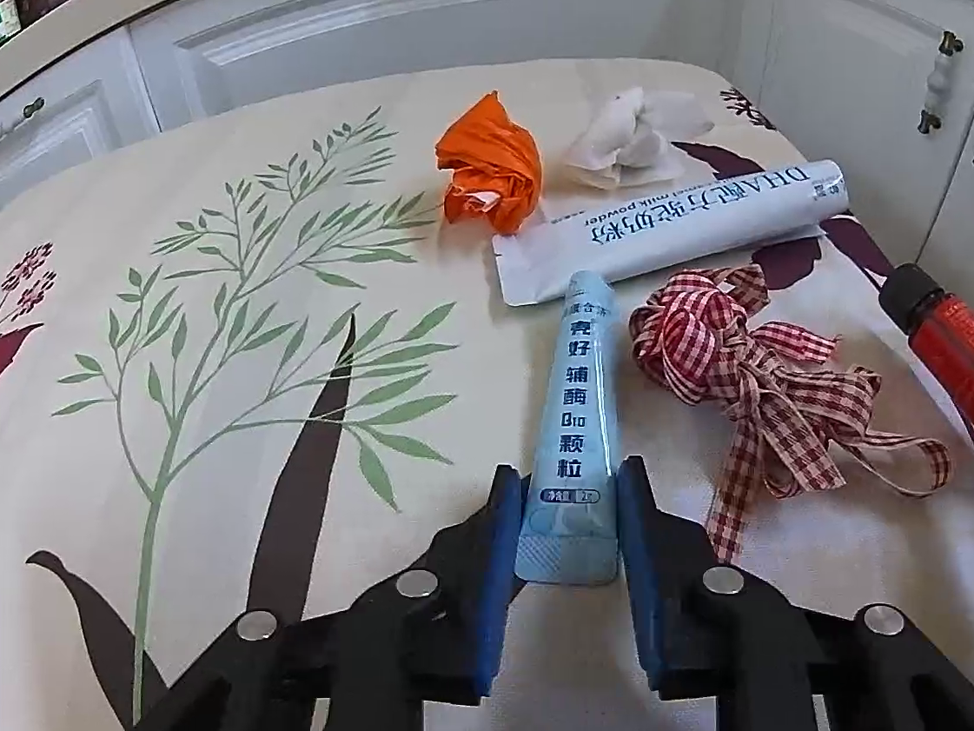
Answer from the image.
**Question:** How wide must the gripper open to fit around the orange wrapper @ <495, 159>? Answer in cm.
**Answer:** 3 cm.

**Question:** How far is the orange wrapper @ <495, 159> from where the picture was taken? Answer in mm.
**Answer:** 186 mm.

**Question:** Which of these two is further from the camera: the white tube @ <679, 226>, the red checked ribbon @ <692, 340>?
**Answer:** The white tube.

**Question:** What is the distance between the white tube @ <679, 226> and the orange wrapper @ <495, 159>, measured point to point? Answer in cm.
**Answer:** 7 cm.

